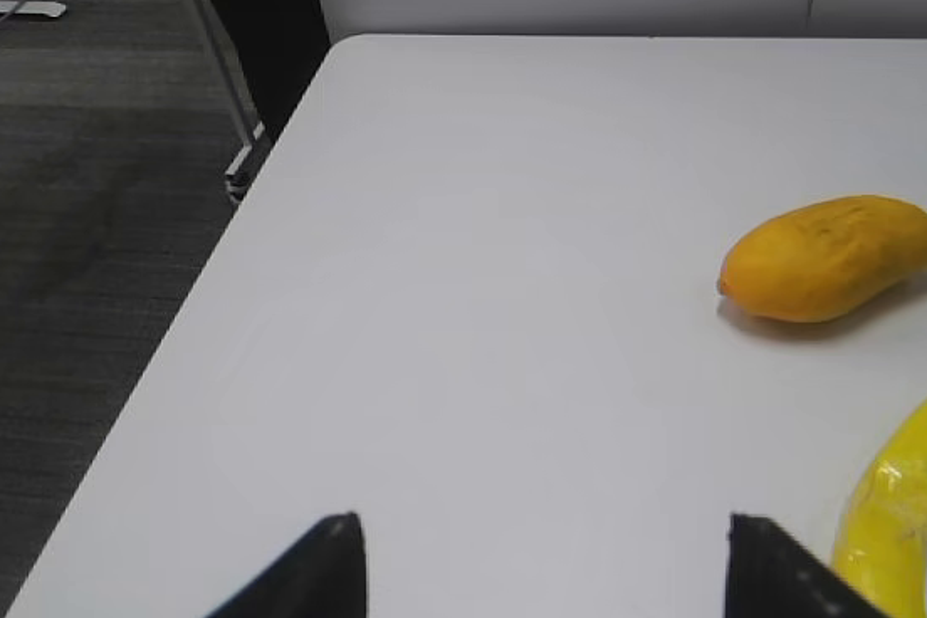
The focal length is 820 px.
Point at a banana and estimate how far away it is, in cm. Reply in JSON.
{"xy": [900, 496], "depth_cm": 32.3}
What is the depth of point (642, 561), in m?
0.36
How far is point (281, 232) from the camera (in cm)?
51.0
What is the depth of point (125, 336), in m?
1.44
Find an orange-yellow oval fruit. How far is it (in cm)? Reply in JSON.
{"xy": [818, 261], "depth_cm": 41.2}
